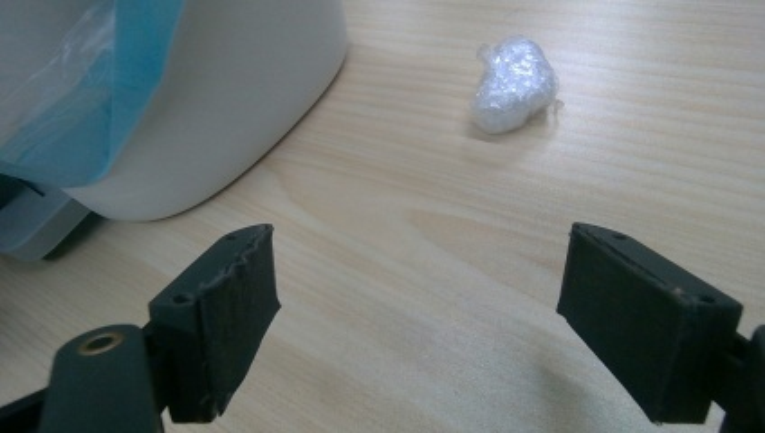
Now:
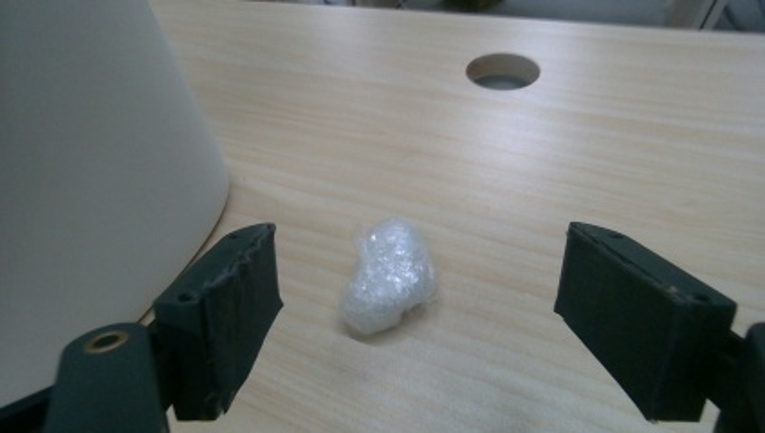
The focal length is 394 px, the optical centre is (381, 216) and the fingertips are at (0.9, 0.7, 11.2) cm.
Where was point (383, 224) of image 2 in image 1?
[509, 40]
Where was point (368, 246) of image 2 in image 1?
[496, 57]
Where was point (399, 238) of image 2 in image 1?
[526, 49]
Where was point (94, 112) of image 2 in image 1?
out of view
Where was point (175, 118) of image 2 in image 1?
out of view
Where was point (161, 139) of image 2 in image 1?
out of view
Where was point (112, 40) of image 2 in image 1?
out of view
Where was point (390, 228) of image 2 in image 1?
[516, 42]
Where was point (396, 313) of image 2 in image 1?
[523, 111]
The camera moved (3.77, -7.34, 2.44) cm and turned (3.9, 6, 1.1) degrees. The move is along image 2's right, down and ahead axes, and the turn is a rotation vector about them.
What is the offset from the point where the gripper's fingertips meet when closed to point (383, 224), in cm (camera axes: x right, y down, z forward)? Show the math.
Match in image 1: (509, 40)
Lens distortion: small
With the camera's turn undone = (509, 40) rotated by (-3.9, -6, -1.1) degrees = (459, 74)
Disparity in y = 74 - 224 = -150 px
Pixels from centre = 74 - 216 = -142 px
Depth = (focal length · move down - pixels from centre · move ahead) / disparity = (394 · (-7.34) - (-142) · 2.44) / (-150) = (-2891.96 - (-346.48)) / (-150) = -2545.48 / (-150) = 17.0 cm
Right of the camera = (x - centre x) · depth / focal length = (383 - 381) · 17.0 / 394 = 0.1 cm
Down from the camera = (y - centre y) · depth / focal length = (224 - 216) · 17.0 / 394 = 0.3 cm
From the fingertips = (right, down, depth) - fingertips = (0.1, 0.3, 17.0) - (0.9, 0.7, 11.2) = (-0.8, -0.4, 5.8) cm
Between the fingers? no
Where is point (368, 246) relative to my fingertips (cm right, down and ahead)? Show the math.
Match in image 1: (496, 57)
Lens distortion: small
With the camera's turn undone = (496, 57) rotated by (-3.9, -6, -1.1) degrees = (448, 89)
Disparity in y = 89 - 246 = -157 px
Pixels from centre = 89 - 216 = -127 px
Depth = (focal length · move down - pixels from centre · move ahead) / disparity = (394 · (-7.34) - (-127) · 2.44) / (-157) = (-2891.96 - (-309.88)) / (-157) = -2582.08 / (-157) = 16.4 cm
Right of the camera = (x - centre x) · depth / focal length = (368 - 381) · 16.4 / 394 = -0.5 cm
Down from the camera = (y - centre y) · depth / focal length = (246 - 216) · 16.4 / 394 = 1.2 cm
From the fingertips = (right, down, depth) - fingertips = (-0.5, 1.2, 16.4) - (0.9, 0.7, 11.2) = (-1.4, 0.5, 5.2) cm
Between the fingers? no
